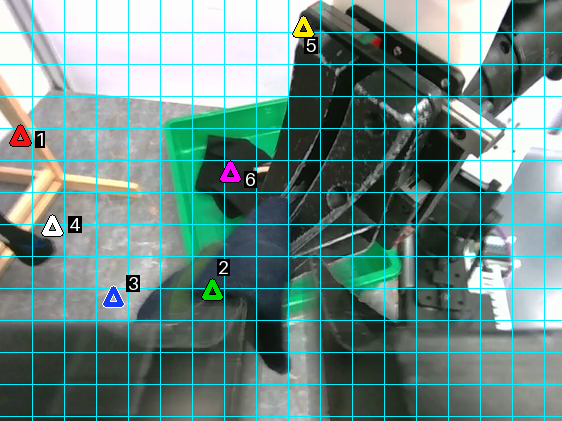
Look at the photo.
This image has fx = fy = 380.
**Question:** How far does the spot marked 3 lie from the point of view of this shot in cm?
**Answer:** 49.3 cm

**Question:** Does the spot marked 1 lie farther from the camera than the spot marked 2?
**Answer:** yes

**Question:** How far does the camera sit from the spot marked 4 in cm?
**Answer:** 56.6 cm

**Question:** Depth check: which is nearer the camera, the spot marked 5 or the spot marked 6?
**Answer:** the spot marked 5

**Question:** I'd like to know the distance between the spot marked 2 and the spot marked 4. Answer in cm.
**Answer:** 56.7 cm

